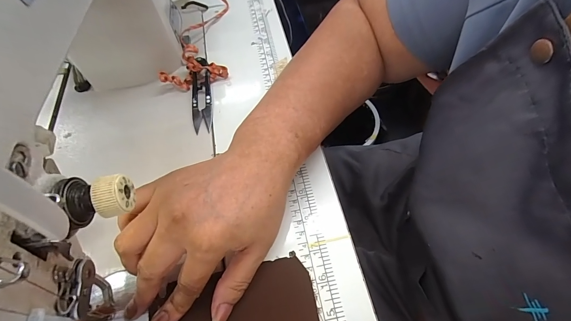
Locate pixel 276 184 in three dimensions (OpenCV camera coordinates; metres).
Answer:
(-0.007, 0.018, 0.218)

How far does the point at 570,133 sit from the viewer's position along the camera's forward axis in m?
0.150

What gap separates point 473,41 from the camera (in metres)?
0.217

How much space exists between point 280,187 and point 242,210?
0.120 feet

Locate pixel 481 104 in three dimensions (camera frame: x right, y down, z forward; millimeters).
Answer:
(143, -40, 209)

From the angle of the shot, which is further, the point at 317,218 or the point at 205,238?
the point at 317,218

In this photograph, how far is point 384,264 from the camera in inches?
16.19

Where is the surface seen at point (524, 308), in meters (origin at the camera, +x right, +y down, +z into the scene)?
(0.151, 0.094, 0.181)

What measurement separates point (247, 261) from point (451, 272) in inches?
6.40

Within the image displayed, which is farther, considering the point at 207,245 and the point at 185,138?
the point at 185,138

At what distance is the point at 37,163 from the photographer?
12.8 cm

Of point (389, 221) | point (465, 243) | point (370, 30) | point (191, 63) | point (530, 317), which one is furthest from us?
point (389, 221)

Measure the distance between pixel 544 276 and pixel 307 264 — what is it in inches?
5.95

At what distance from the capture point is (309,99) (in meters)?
0.252

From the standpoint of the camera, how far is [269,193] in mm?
213

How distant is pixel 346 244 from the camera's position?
0.238m

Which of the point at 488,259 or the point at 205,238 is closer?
the point at 205,238

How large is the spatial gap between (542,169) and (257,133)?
0.191 meters

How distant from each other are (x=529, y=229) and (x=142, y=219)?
0.255 m

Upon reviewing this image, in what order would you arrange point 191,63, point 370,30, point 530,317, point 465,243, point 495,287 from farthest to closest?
point 191,63 → point 370,30 → point 465,243 → point 495,287 → point 530,317

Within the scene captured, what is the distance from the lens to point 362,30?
0.279 meters

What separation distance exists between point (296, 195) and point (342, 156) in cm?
24.9

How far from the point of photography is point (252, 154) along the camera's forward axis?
0.223 meters
